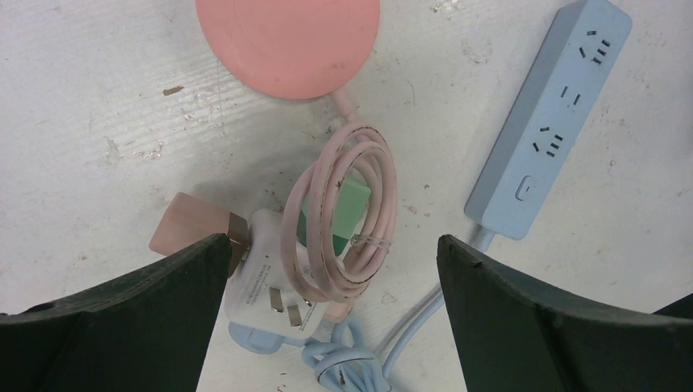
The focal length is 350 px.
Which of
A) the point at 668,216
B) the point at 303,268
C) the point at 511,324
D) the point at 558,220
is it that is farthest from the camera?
the point at 668,216

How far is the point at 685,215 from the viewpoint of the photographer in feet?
1.091

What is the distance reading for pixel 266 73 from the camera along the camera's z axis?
19.8 centimetres

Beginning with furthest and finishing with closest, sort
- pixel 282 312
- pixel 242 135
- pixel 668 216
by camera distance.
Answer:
pixel 668 216, pixel 242 135, pixel 282 312

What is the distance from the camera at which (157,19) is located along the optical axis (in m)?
0.206

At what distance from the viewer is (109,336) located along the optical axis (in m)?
0.075

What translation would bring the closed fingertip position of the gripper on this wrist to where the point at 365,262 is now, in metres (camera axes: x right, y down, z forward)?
(0.017, 0.019, 0.057)

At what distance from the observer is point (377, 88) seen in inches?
9.57

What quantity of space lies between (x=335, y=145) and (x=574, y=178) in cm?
23.8

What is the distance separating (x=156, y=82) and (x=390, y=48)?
0.151 meters

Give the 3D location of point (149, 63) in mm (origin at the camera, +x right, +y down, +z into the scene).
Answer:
(-118, -82, 211)

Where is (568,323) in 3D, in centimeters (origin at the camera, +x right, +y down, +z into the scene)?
(3.9, 2.1, 6.1)

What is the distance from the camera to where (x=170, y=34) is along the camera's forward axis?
209 mm

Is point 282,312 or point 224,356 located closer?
point 282,312

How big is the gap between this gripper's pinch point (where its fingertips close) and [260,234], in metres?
0.058

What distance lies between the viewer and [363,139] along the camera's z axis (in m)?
0.183

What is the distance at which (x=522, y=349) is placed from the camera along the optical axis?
0.076 meters

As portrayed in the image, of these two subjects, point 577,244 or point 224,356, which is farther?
point 577,244

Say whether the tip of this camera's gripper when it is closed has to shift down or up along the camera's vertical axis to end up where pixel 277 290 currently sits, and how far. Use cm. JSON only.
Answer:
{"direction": "down", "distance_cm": 3.3}

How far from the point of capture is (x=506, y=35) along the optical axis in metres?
0.253

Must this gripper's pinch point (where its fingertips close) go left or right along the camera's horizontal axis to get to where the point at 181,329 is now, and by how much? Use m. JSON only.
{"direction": "left", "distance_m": 0.044}

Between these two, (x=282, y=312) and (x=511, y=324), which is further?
(x=282, y=312)

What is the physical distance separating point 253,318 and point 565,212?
10.60 inches

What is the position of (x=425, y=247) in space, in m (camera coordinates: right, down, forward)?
(0.064, 0.038, 0.281)

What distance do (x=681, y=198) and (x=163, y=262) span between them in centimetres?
43.1

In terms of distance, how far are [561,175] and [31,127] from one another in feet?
1.232

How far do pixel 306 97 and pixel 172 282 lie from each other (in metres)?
0.138
